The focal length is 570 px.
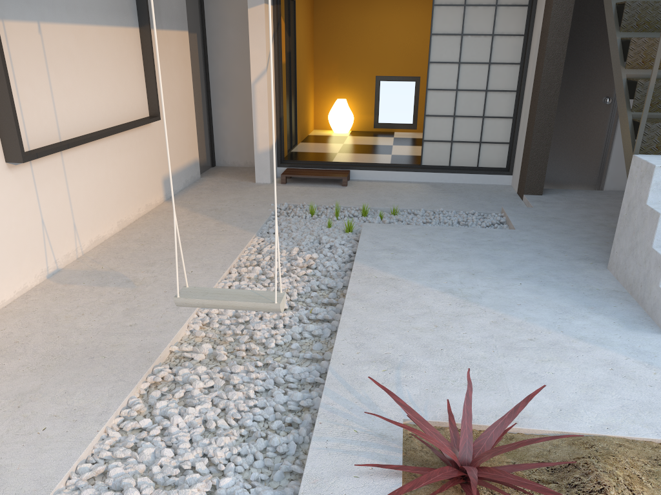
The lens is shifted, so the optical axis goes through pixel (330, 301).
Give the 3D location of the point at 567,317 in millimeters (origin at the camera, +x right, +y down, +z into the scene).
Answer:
(1263, 86, 3034)

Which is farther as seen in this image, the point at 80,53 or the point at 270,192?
the point at 270,192

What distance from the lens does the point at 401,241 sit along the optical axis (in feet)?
13.7

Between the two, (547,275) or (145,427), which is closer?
(145,427)

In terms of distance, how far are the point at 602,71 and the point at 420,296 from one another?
3.62 m

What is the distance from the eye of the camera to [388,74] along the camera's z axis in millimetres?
8410

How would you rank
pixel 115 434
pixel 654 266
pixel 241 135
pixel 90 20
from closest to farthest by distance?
1. pixel 115 434
2. pixel 654 266
3. pixel 90 20
4. pixel 241 135

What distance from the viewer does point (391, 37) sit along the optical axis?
8202mm

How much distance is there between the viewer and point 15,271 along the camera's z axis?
3.30 m

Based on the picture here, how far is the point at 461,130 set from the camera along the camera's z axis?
238 inches

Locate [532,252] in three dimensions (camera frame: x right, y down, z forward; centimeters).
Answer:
(141, -34, 398)

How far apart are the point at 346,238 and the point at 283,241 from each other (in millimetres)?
502

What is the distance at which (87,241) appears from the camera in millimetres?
4052

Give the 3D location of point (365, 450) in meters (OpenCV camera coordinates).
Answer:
(0.12, 0.53, 2.03)

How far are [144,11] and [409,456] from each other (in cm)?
419

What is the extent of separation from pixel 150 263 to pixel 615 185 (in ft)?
14.8

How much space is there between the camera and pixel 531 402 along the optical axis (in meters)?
2.31

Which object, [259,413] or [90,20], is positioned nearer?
[259,413]

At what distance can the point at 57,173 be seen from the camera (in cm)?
365

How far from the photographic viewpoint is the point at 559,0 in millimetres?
4797

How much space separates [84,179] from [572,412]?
3425mm

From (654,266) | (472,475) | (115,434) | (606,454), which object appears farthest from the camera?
(654,266)

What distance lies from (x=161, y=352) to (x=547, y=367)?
1.81 metres
